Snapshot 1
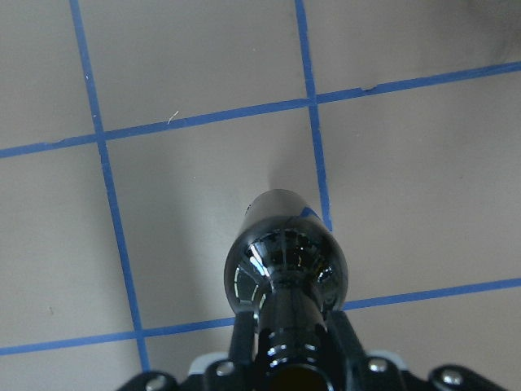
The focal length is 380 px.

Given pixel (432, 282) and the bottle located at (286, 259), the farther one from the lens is pixel (432, 282).
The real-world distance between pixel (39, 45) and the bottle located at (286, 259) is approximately 393 mm.
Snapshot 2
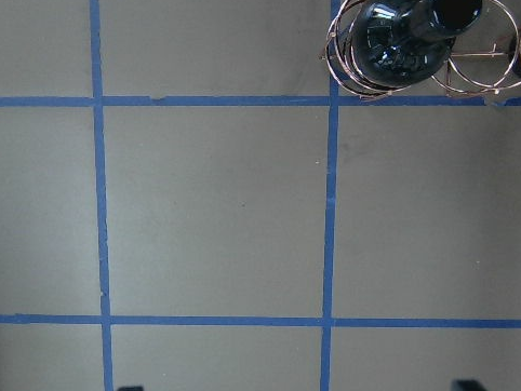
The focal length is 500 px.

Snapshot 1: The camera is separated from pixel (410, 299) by 437 mm.
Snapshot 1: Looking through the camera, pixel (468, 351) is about 443 mm away.
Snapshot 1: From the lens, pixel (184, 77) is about 414 mm away.
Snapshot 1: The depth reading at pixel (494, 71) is 401 mm.
